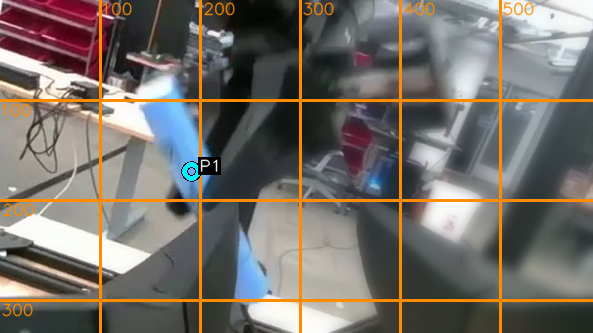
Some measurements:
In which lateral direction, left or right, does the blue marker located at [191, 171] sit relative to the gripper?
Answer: Left
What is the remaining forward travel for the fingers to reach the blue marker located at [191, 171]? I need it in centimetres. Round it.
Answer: 6 cm
